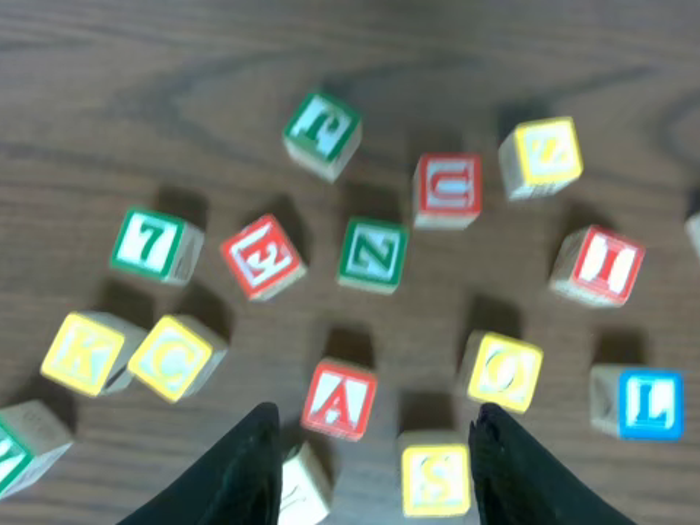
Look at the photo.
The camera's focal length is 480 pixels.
(1) I want to know how far point (168, 391) is from the camera. [mm] Digits only.
Solution: 223
(2) depth from camera for point (535, 289)
[mm] Digits only.
Solution: 254
(3) What's the camera depth reading for point (124, 117)? [mm] Digits only.
Solution: 272
(4) Could you estimate how far point (643, 346) is from the camera? [mm] Digits only.
Solution: 249
(5) What is the distance between the camera and point (47, 231)? [mm] Digits only.
Solution: 265
(6) what depth is point (10, 390) at
[mm] Digits only.
Solution: 255
(7) I'd like the distance from the camera to point (158, 91). [mm] Digits only.
Solution: 274
